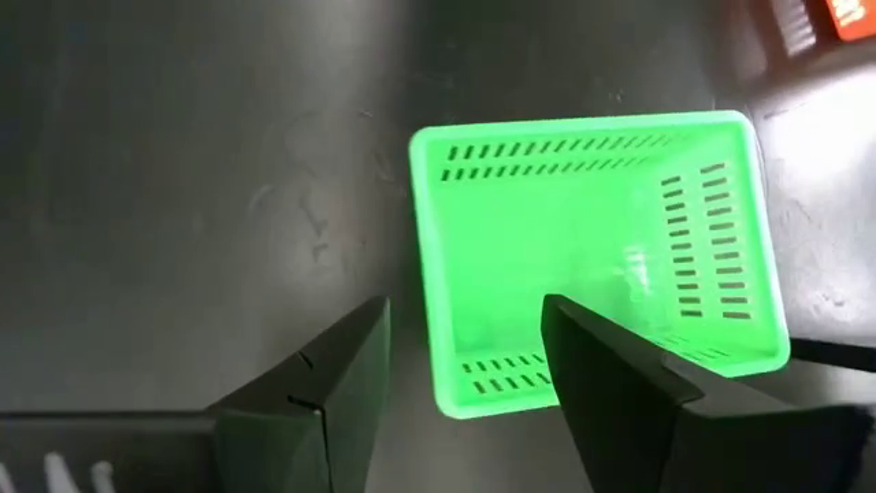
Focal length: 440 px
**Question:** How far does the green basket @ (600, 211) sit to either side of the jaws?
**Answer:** 8 cm right

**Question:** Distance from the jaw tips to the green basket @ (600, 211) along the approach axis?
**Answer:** 14 cm

